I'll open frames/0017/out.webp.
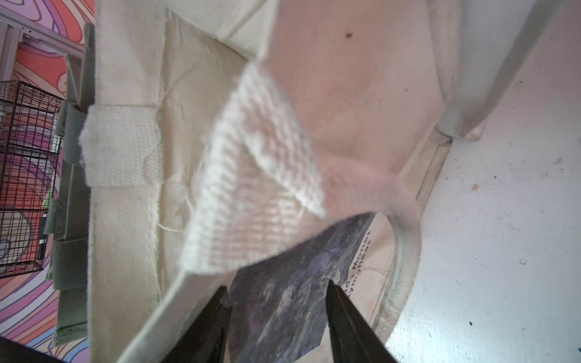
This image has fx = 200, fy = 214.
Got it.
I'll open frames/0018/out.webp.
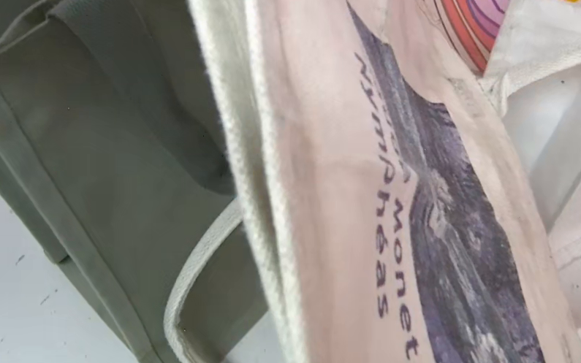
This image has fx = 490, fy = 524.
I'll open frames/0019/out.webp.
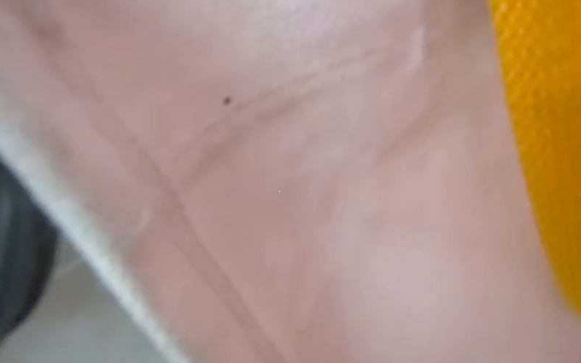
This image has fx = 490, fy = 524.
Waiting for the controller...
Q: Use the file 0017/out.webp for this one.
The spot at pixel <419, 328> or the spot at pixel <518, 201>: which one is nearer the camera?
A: the spot at pixel <518, 201>
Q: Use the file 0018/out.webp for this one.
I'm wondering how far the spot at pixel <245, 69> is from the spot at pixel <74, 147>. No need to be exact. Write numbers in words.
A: twenty-two centimetres
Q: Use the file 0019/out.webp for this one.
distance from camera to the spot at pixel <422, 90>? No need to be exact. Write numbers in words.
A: eight centimetres
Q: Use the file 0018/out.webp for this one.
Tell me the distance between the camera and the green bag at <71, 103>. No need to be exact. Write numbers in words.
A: twenty-seven centimetres
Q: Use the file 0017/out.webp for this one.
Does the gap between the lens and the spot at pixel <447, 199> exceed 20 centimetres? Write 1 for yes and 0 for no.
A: 1
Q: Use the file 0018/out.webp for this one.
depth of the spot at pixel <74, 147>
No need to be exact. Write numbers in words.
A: twenty-nine centimetres
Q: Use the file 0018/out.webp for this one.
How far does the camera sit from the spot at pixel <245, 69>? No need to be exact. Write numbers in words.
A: ten centimetres
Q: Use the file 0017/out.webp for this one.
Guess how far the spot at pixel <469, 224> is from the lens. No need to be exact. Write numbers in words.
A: twenty-three centimetres
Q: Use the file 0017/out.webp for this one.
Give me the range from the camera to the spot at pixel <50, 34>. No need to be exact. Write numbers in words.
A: fifty-five centimetres
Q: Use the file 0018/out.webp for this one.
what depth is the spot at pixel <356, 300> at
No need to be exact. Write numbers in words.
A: eleven centimetres
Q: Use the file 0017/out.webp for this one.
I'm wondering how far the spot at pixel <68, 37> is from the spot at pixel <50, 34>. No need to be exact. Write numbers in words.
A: four centimetres
